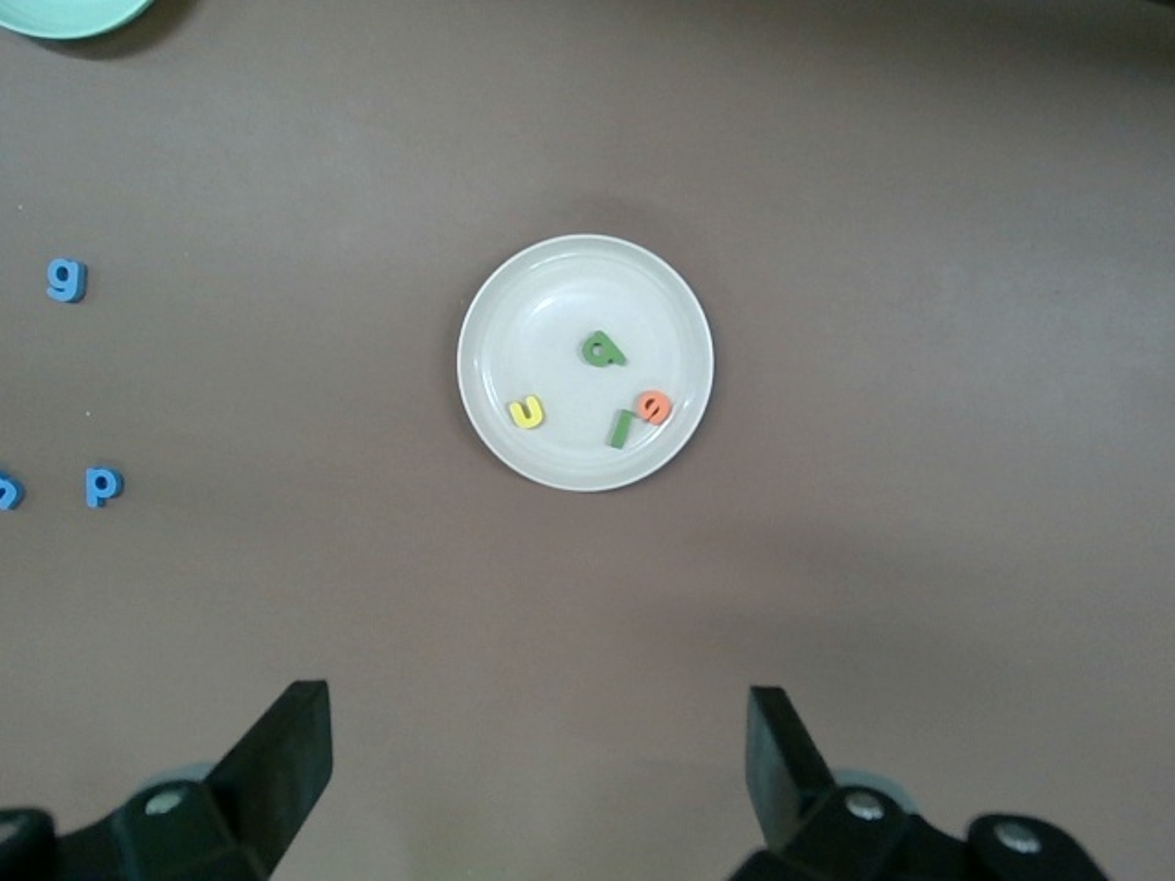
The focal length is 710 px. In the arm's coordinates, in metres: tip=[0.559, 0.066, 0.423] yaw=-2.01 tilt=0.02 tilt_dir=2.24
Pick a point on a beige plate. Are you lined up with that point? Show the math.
Beige plate: pixel (553, 292)
Spot straight below the gripper: (579, 446)
Error right in the picture ≈ -0.018 m
Error up in the picture ≈ 0.123 m
Picture right, in the arm's axes = (cos(yaw), sin(yaw)) = (cos(-2.01), sin(-2.01)) = (-0.425, -0.905)
Picture up, in the arm's axes = (-sin(yaw), cos(yaw)) = (0.905, -0.425)
Move = error right × picture right + error up × picture up = -0.018 × (-0.425, -0.905) + 0.123 × (0.905, -0.425) = (0.119, -0.036) m
Target = tip + move = (0.559, 0.066) + (0.119, -0.036) = (0.678, 0.030) m
Length of the move = √(0.119² + (-0.036)²) = 0.124 m
Lined up (within 0.02 m)? 0.124 ≥ 0.02, so no
